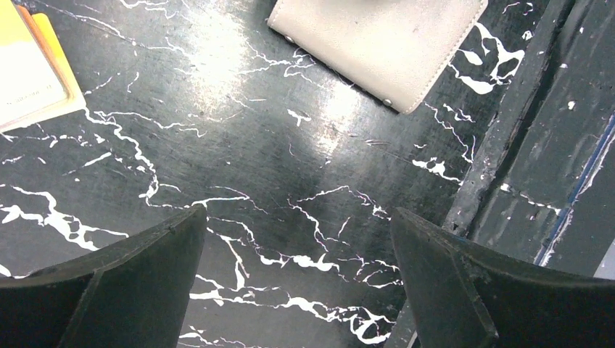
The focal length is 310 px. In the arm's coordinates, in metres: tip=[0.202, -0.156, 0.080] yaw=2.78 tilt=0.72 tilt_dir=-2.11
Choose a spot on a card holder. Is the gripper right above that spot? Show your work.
Card holder: at (387, 41)
Going straight down, the gripper lands at: (283, 186)
Offset right in the image ≈ 0.059 m
Offset up in the image ≈ 0.089 m
Image right, in the arm's axes = (cos(yaw), sin(yaw)) = (cos(2.78), sin(2.78)) = (-0.935, 0.354)
Image up, in the arm's axes = (-sin(yaw), cos(yaw)) = (-0.354, -0.935)
Move = offset right * image right + offset up * image up = 0.059 * (-0.935, 0.354) + 0.089 * (-0.354, -0.935) = (-0.087, -0.062) m
Goal = tip + move = (0.202, -0.156) + (-0.087, -0.062) = (0.115, -0.218) m
Distance to move = sqrt((-0.087)^2 + (-0.062)^2) = 0.107 m
Lined up (within 0.02 m)? 0.107 >= 0.02, so no
